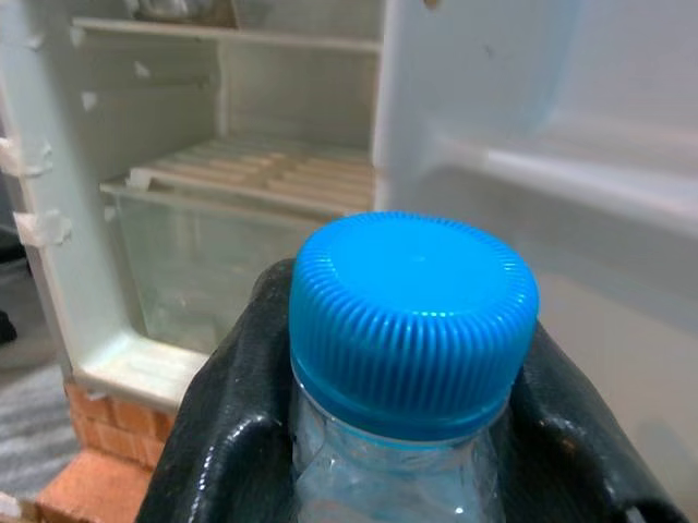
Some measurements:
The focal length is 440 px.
**Which of these two is further from the camera: the point at [236, 420], the point at [136, 295]?**
point at [136, 295]

**Give the 3D distance separating the cap near [416, 324] and the point at [216, 263]. Use inches. Roughly is fine. Just the number.**
20

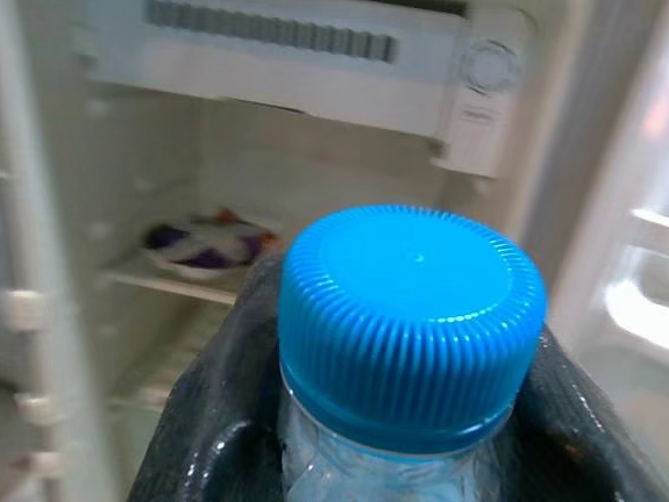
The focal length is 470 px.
**Which of these two is further from the camera: the point at [488, 21], the point at [403, 437]?**
point at [488, 21]

**Give the 3D distance separating the point at [180, 43] and the point at [488, 21]. Use inches. Roughly is fine. Just the number.**
10

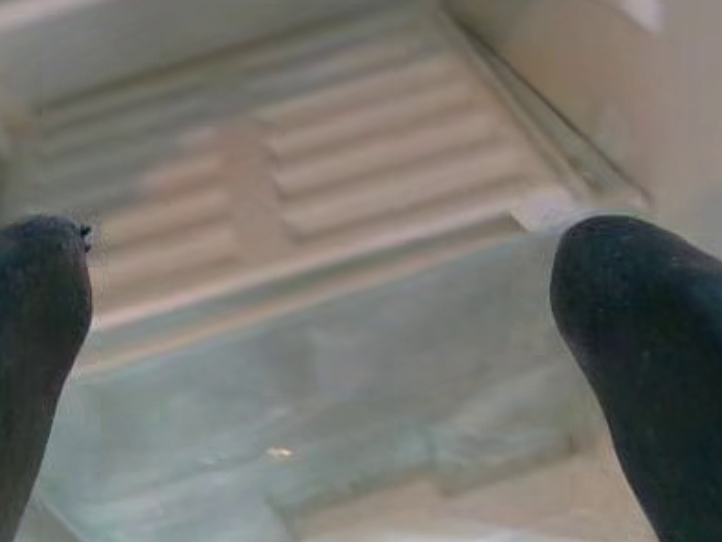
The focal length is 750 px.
**Give the 3D distance separating the point at [330, 68] and the ribbed crisper cover near [295, 163]. Use inches. Roughly is fine. Just the number.**
4

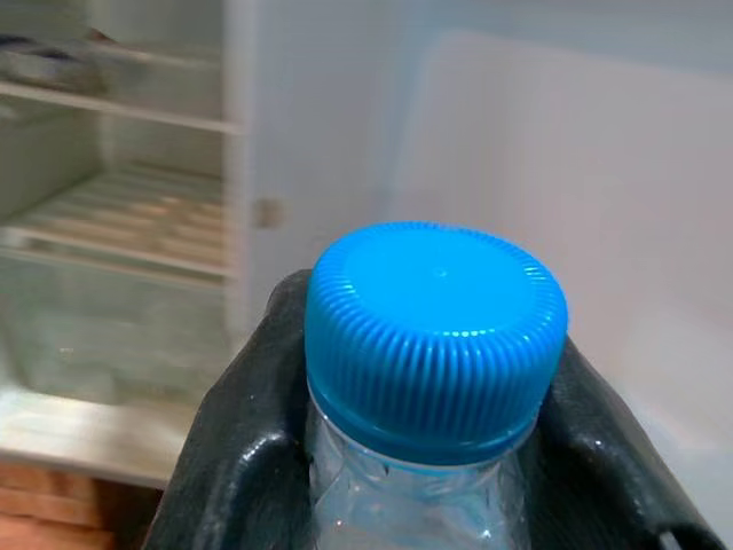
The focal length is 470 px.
**Give the 3D distance separating the point at [186, 292] and the point at [457, 303]. Use inches. Roughly is fine. Just the number.**
20

